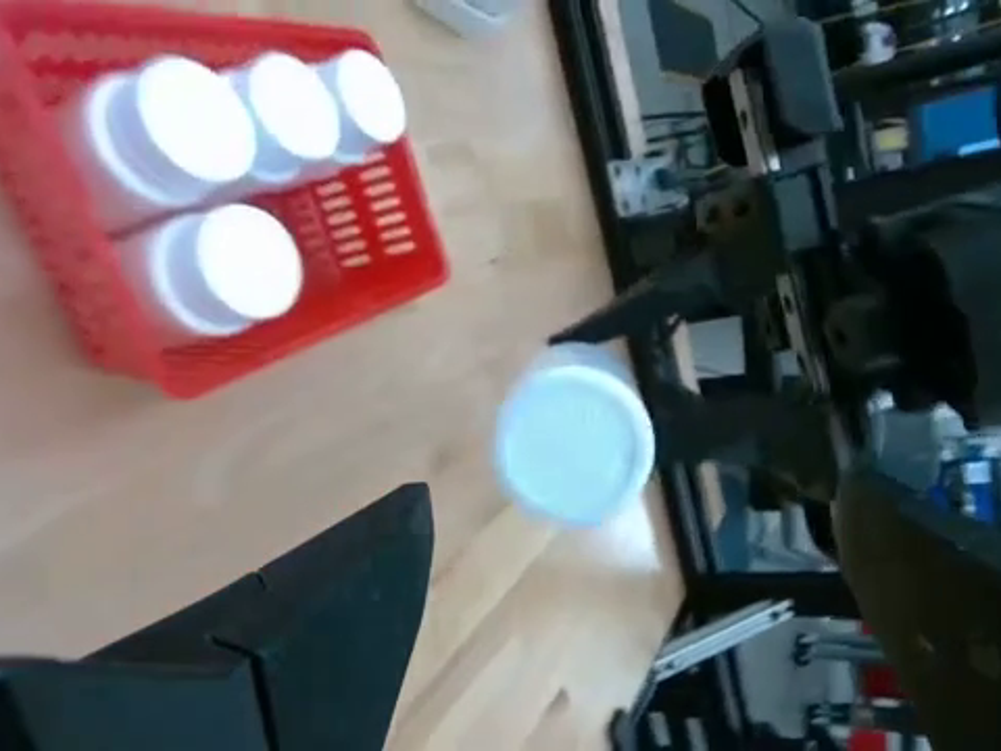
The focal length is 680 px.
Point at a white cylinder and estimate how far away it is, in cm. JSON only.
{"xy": [213, 268], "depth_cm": 20.0}
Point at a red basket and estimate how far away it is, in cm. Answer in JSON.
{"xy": [357, 217], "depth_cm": 31.8}
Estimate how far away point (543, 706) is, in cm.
45.4
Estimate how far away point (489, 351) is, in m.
0.447
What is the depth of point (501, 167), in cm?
48.7
